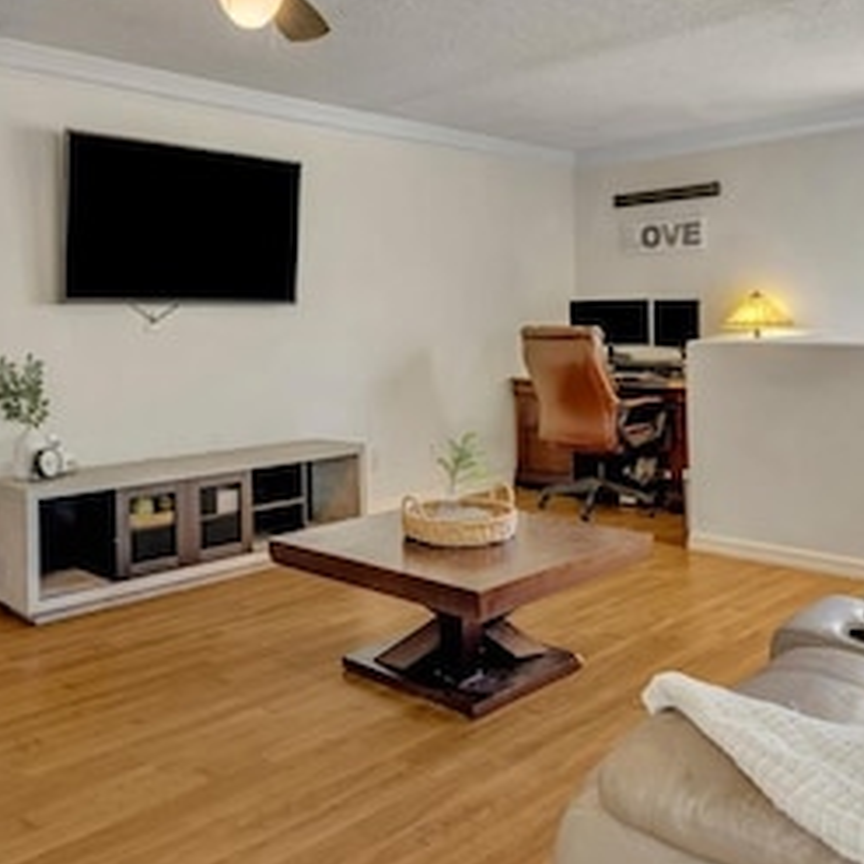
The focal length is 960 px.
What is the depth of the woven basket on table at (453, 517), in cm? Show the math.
Edges: (402, 529), (519, 513)
Physical span ≈ 37.5 cm
Span in pixels = √((519 - 402)² + (529 - 513)²) = 118 px
Distance from the camera = focal length · physical span / span in pixels = 960 · 37.5 / 118 = 305.1 cm
